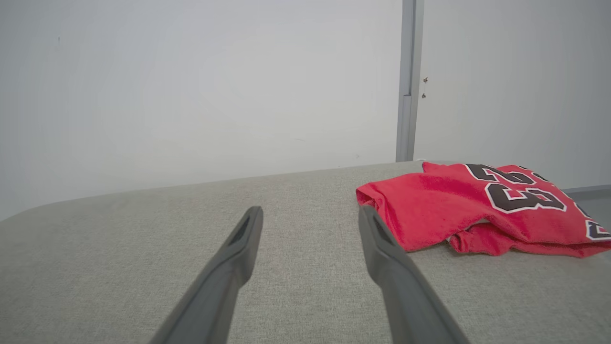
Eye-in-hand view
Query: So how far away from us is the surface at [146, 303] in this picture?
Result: 23.6 cm.
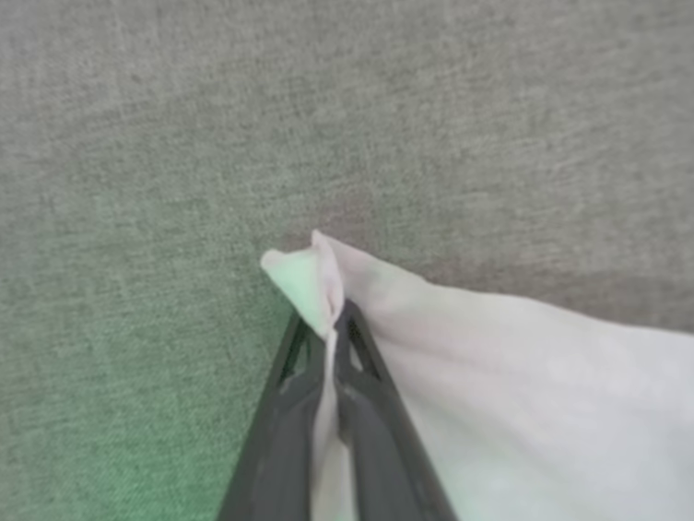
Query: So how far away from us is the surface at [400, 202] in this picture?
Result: 10.5 cm.
